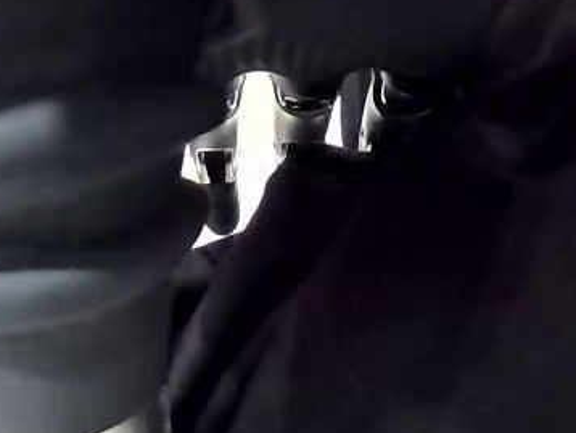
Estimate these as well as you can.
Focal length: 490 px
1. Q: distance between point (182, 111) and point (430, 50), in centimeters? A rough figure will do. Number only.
6
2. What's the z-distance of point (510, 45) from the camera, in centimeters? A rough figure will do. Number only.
11
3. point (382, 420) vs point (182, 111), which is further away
point (382, 420)
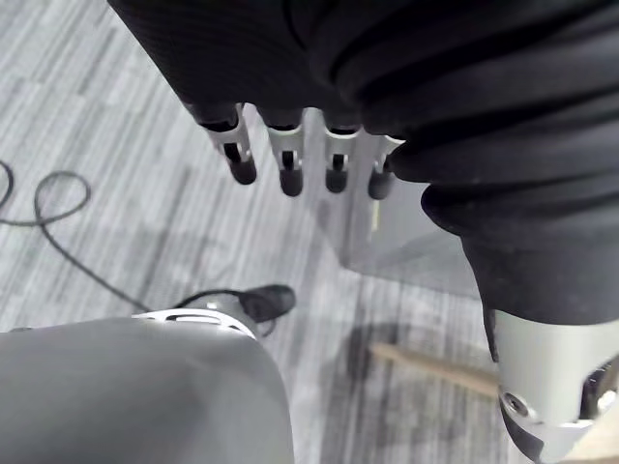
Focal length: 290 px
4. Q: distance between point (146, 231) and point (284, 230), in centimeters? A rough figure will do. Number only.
27
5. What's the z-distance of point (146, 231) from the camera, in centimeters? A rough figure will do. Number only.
57
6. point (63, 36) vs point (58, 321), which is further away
point (63, 36)
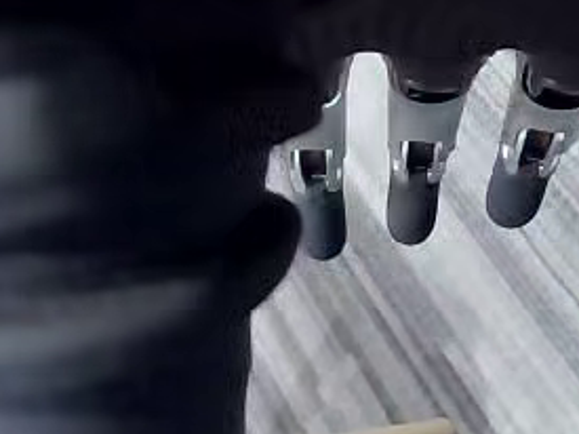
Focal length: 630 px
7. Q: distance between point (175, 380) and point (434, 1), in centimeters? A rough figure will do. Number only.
5
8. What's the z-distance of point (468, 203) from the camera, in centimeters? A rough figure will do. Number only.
61
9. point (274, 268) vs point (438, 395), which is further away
point (438, 395)
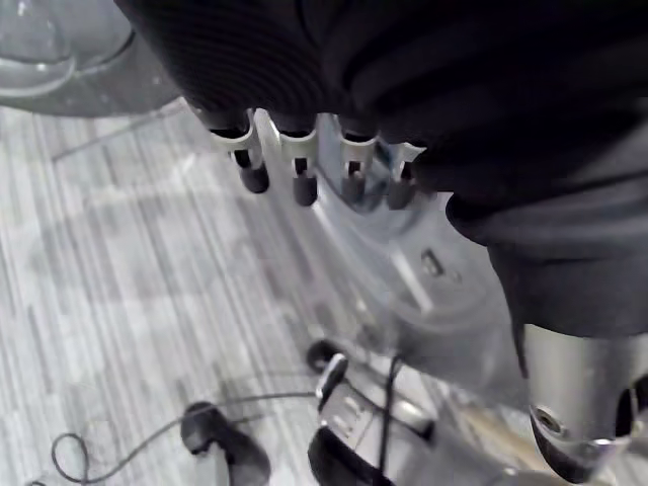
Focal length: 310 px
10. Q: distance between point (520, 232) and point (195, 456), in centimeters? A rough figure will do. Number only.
68
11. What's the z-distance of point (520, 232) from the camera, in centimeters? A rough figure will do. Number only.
5
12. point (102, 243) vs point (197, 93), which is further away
point (102, 243)
